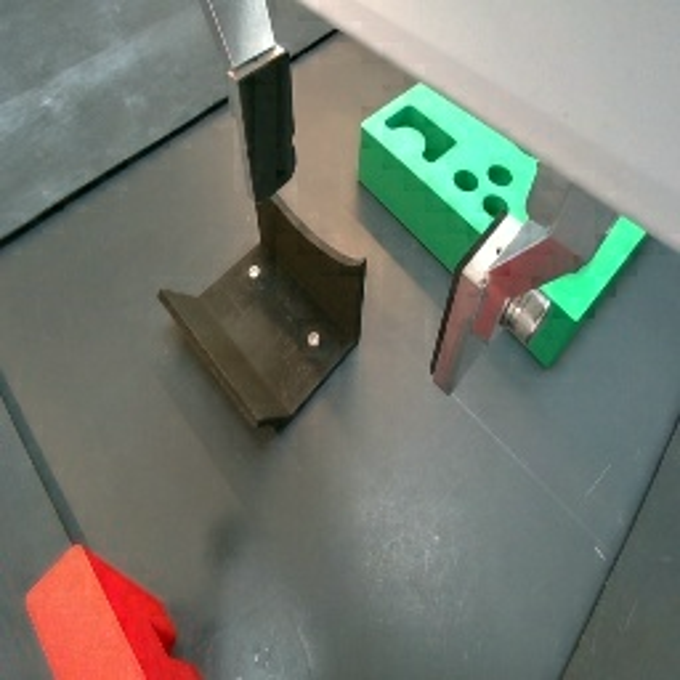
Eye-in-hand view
Operator: How far into the scene is pixel (x=19, y=152), counting from the camera? Measure in centimetres. Leave out the unit.
Robot: 39.3
Operator: Quick one: pixel (x=367, y=243) or pixel (x=601, y=450), which is farther out from the camera?
Robot: pixel (x=367, y=243)
Operator: Camera-to-pixel (x=622, y=381) range? Measure in centimetres. Leave out the unit.
Robot: 33.0
Operator: Can you tell if pixel (x=383, y=147) is more than 82cm away from the camera?
Robot: no
Operator: I need to know: is pixel (x=474, y=62) nearer the camera than pixel (x=503, y=498) is?
Robot: yes
Operator: Could you tell me how far apart pixel (x=601, y=450) and pixel (x=383, y=147) really are? Measure in centimetres. Leave out the unit.
Robot: 25.8
Operator: Now find how far pixel (x=503, y=498) is from pixel (x=19, y=152). Measure in centimetres. Leave out the unit.
Robot: 48.4
Operator: Taking depth into account, what's the distance between pixel (x=367, y=243) and pixel (x=622, y=381)? Measure in centimetres. Leave out the unit.
Robot: 23.0
